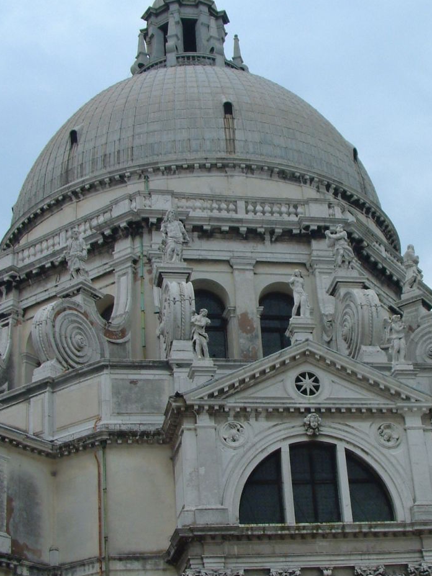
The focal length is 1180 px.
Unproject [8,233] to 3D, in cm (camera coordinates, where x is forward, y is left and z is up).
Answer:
(4824, 839, 219)

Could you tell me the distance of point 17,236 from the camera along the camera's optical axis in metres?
47.5

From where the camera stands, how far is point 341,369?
108ft

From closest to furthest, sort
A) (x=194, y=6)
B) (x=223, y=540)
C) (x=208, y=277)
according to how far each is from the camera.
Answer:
(x=223, y=540), (x=208, y=277), (x=194, y=6)

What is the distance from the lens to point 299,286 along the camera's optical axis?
35.4 metres

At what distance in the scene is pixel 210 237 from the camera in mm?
41965

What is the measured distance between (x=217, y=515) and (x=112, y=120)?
21198 millimetres

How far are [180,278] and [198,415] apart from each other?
274 inches

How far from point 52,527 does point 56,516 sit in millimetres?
344

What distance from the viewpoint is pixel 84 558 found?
1288 inches

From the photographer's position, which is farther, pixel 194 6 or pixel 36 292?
pixel 194 6

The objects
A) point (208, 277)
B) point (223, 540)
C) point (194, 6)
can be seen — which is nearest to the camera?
point (223, 540)

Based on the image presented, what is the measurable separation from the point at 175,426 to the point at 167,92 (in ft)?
62.5

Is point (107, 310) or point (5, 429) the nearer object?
point (5, 429)

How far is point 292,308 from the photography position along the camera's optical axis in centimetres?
4180

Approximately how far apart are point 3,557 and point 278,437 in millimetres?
8022

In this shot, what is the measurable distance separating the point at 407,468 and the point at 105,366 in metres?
9.31

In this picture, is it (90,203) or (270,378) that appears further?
(90,203)

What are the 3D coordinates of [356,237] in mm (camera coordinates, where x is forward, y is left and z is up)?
(43412, -5186, 1868)

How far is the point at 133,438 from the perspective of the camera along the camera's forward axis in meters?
33.6

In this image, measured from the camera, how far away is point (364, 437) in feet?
107

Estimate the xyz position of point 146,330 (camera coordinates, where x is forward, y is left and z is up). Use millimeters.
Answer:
(40249, 2352, -1450)

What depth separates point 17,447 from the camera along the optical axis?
3352 centimetres
